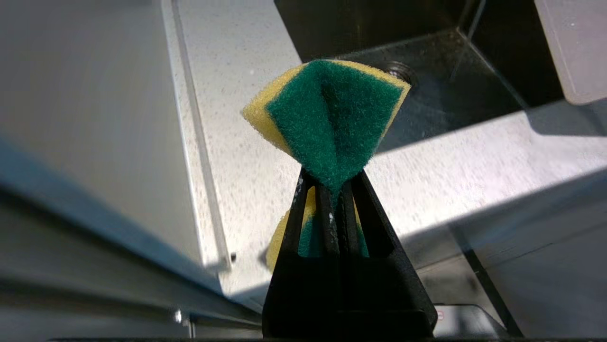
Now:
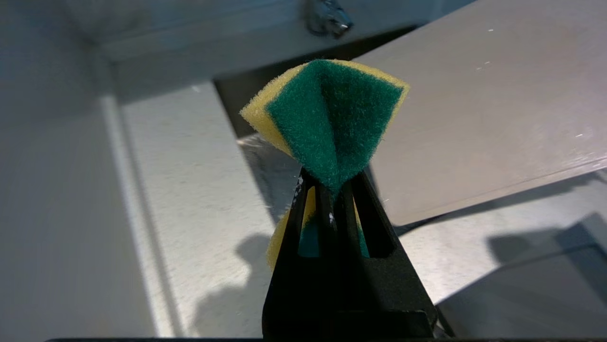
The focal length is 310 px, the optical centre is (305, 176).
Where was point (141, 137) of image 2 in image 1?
[193, 25]
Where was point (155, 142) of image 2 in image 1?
[206, 30]
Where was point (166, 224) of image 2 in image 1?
[209, 98]
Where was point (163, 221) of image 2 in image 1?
[206, 94]
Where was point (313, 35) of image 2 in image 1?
out of view
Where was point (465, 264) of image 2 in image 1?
[554, 162]
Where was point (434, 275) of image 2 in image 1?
[511, 169]
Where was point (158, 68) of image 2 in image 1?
out of view
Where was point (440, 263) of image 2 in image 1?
[520, 158]
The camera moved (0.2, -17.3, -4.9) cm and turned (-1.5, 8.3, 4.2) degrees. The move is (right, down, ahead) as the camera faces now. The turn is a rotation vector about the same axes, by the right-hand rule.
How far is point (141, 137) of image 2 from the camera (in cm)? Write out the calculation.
In image 1: (193, 25)
Lens distortion: small
With the camera's turn undone = (193, 25) rotated by (1.5, -8.3, -4.2) degrees = (125, 15)
Parallax in y = 15 - 137 = -122 px
Pixels from centre = 15 - 176 = -161 px
Depth = (focal length * move down - pixels from centre * move ahead) / parallax = (310 * (-17.3) - (-161) * (-4.9)) / (-122) = (-5363 - 788.9) / (-122) = -6151.9 / (-122) = 50.4 cm
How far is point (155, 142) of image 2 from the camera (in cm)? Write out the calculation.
In image 1: (206, 30)
Lens distortion: small
With the camera's turn undone = (206, 30) rotated by (1.5, -8.3, -4.2) degrees = (140, 20)
Parallax in y = 20 - 142 = -122 px
Pixels from centre = 20 - 176 = -156 px
Depth = (focal length * move down - pixels from centre * move ahead) / parallax = (310 * (-17.3) - (-156) * (-4.9)) / (-122) = (-5363 - 764.4) / (-122) = -6127.4 / (-122) = 50.2 cm
